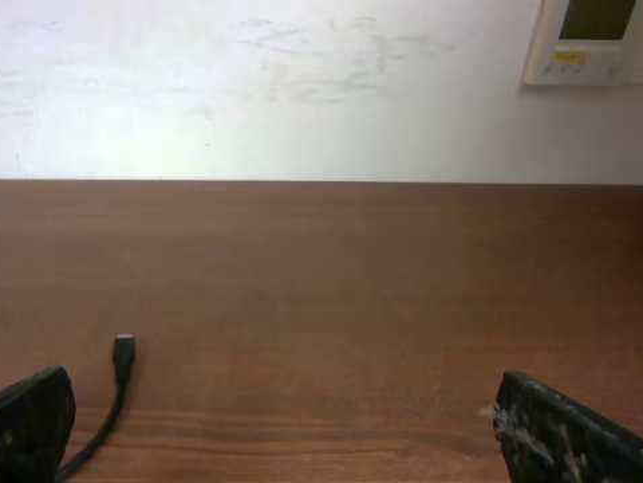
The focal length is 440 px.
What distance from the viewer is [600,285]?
1.459ft

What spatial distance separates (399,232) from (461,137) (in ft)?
0.653

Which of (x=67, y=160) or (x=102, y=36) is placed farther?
(x=67, y=160)

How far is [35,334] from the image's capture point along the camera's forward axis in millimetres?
331

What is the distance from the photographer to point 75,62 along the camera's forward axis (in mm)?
517

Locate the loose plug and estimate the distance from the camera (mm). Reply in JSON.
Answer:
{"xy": [123, 352], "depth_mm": 315}

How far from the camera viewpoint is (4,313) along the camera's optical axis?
0.349 meters

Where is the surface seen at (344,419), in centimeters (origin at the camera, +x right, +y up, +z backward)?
(1.5, -11.7, -28.8)

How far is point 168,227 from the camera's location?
19.27 inches

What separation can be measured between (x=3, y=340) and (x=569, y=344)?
45.4 cm

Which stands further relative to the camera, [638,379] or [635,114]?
[635,114]

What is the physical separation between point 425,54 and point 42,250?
0.505 meters

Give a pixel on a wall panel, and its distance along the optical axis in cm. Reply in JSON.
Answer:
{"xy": [619, 39], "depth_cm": 56.4}

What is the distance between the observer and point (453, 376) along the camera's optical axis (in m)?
0.327

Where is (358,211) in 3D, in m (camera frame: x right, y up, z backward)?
(0.045, 0.038, -0.554)

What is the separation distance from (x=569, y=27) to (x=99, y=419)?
2.118ft

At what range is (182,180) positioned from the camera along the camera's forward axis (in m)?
0.607

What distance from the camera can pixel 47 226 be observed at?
476mm

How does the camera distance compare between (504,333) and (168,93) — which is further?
(168,93)
